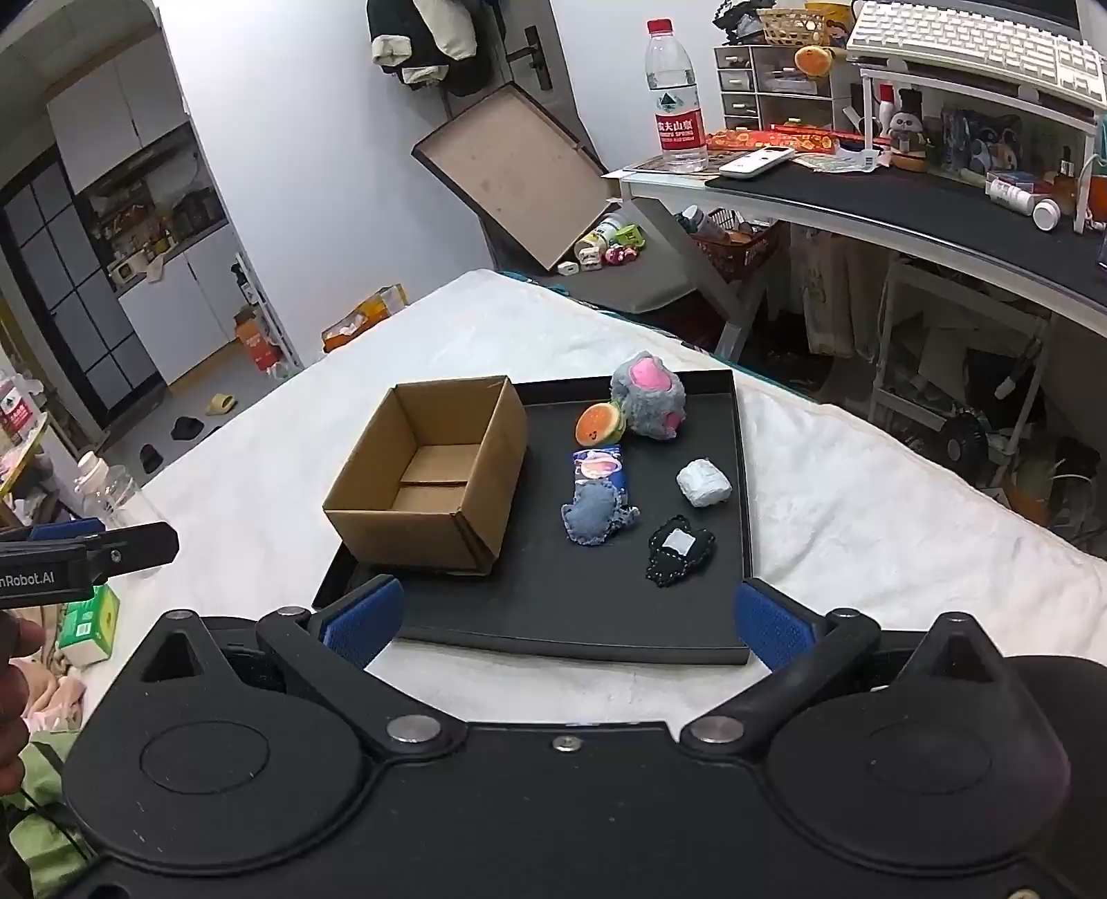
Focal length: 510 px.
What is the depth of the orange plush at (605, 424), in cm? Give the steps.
Real span: about 5.8 cm
Edges: (575, 424), (625, 424)
Apparent span = 625 - 575 = 50 px
Distance from the camera = focal length * real span / apparent span = 510 * 5.8 / 50 = 59.2 cm
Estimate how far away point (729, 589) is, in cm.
42.6
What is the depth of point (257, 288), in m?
1.707
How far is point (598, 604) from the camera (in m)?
0.446
